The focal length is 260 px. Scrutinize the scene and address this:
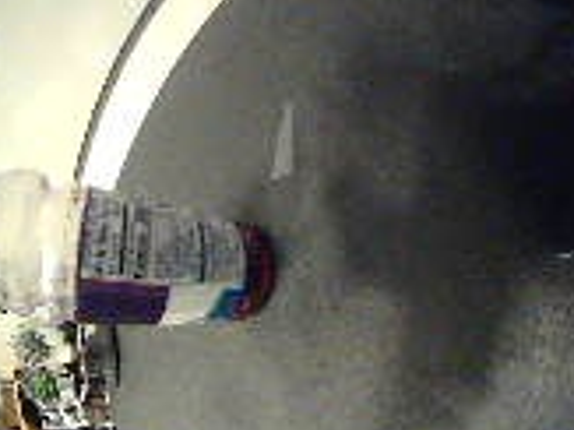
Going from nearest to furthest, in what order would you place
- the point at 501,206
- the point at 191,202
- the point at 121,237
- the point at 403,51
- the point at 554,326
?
the point at 554,326 < the point at 501,206 < the point at 121,237 < the point at 403,51 < the point at 191,202

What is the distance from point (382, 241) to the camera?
127 millimetres

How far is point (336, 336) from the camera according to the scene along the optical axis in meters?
0.133

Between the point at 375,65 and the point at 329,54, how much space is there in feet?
0.173

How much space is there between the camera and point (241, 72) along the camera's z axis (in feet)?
0.993

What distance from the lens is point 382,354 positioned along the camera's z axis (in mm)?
113

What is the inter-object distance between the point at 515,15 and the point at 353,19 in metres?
0.130

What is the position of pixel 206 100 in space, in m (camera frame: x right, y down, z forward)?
(-0.116, -0.152, 0.355)

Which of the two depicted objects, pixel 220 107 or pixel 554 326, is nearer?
pixel 554 326

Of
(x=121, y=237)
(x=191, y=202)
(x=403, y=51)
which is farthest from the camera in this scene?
(x=191, y=202)

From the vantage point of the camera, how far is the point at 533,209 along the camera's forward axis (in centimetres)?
7.8

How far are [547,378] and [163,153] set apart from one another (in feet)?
1.627

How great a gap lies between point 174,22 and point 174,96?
285mm

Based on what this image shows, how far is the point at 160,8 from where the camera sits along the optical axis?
21.78 inches

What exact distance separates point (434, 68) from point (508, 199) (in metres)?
0.089

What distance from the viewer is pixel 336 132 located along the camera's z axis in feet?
0.547

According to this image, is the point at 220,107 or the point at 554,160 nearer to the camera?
the point at 554,160

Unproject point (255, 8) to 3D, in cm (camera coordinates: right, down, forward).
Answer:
(-6.9, -31.8, 36.6)

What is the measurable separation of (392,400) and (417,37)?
8.34 inches

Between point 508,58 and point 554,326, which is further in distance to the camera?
point 508,58

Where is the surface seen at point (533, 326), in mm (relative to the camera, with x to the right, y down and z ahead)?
(91, 44, 70)

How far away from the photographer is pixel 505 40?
0.099 metres

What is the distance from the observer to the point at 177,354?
25.4cm
